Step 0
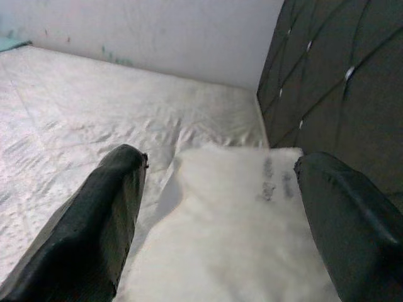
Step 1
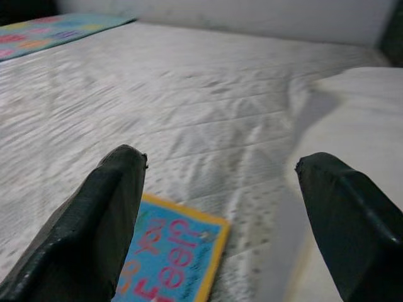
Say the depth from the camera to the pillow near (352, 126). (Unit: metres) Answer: 0.293 meters
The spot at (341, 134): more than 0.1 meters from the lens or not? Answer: Yes
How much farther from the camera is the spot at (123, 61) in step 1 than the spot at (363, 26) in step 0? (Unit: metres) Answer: 0.430 meters
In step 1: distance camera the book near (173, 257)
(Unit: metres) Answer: 0.307 meters
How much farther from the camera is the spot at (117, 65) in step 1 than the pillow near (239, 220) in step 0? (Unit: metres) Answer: 0.479 meters
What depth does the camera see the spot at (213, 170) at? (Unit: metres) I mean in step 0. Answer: 0.514 meters
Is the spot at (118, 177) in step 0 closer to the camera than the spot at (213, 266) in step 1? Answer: Yes
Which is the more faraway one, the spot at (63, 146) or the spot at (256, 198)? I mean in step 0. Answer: The spot at (63, 146)
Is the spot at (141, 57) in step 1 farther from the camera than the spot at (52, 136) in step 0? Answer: Yes
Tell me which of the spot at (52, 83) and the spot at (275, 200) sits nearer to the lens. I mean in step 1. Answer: The spot at (275, 200)
